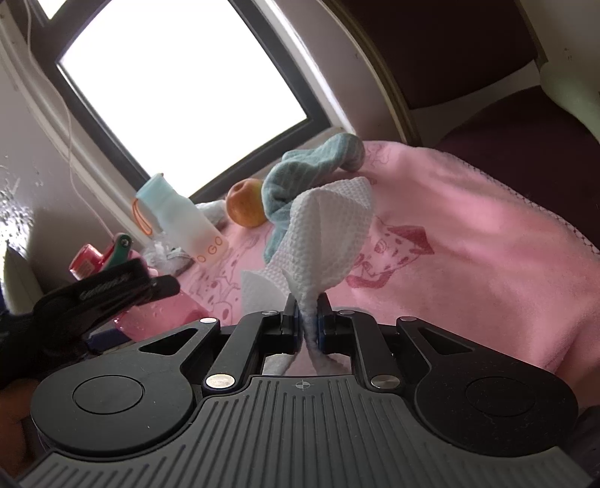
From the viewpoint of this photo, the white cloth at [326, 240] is 12.4 centimeters away.
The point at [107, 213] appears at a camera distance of 51.5 centimeters.
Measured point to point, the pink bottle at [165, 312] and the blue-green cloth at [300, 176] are 24.3 centimeters apart.
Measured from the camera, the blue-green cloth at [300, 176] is 37.2 centimeters away.
